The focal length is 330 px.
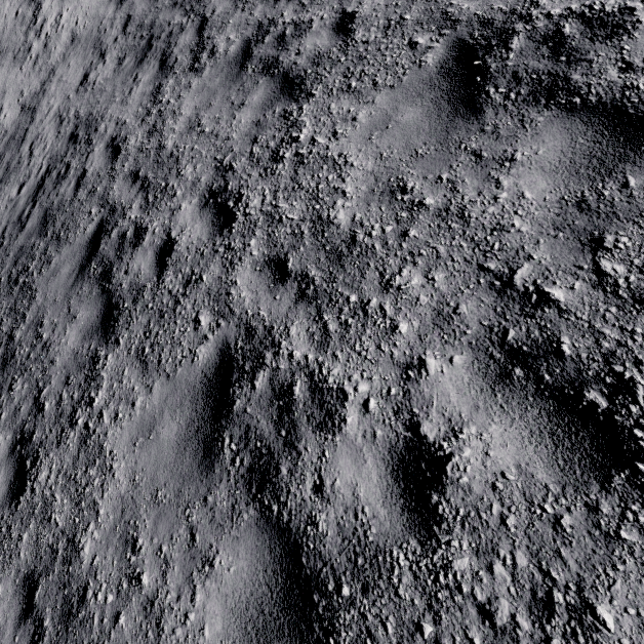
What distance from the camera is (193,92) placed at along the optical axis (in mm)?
5933

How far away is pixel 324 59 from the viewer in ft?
14.9

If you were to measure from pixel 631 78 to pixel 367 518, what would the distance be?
3922 millimetres

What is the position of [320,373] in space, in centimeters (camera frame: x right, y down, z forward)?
(-1, 44, 281)

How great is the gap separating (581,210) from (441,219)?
97 centimetres

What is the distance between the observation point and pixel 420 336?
255 centimetres

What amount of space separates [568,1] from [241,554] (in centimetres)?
573

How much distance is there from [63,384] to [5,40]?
637 inches

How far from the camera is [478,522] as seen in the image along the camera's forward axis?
1.98 m

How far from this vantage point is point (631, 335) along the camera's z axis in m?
2.00

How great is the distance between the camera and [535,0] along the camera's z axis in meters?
3.32

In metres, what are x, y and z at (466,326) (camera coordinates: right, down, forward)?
(1.07, 0.03, 2.44)

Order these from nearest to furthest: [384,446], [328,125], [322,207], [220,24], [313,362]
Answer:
[384,446], [313,362], [322,207], [328,125], [220,24]

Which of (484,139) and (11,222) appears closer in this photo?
(484,139)

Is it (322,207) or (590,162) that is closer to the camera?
(590,162)

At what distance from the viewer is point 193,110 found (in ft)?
18.7

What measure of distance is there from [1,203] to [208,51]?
6771 millimetres

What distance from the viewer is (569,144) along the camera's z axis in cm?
262

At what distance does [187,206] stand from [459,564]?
16.2ft

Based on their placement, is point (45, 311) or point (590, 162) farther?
point (45, 311)

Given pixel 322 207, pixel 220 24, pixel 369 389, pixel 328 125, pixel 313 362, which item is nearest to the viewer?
pixel 369 389

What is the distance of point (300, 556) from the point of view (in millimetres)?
2333

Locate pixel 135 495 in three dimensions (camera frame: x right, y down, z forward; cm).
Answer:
(-180, 168, 316)
